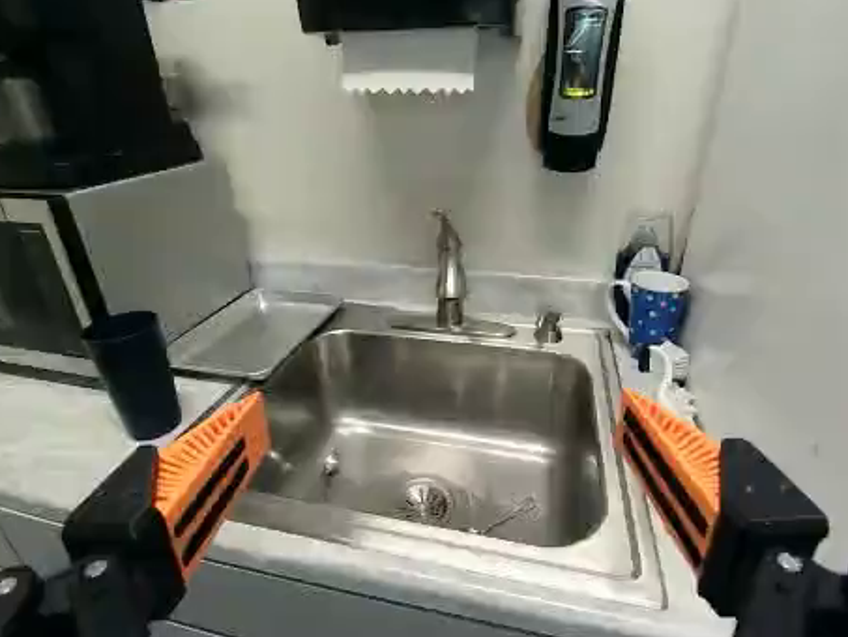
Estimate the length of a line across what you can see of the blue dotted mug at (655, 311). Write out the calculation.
Real size ≈ 12.3 cm
Edge pixels: (647, 271), (661, 341)
Size in pixels = √((661 - 647)² + (341 - 271)²) = 71 px
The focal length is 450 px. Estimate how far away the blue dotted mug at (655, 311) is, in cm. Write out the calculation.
Distance = focal length · real size / size in pixels = 450 · 12.3 / 71 = 78.0 cm
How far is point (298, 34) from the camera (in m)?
0.847
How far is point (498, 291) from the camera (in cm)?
95.8
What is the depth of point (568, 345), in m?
0.856
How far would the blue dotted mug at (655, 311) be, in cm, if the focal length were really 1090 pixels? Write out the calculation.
Distance = focal length · real size / size in pixels = 1090 · 12.3 / 71 = 188.8 cm
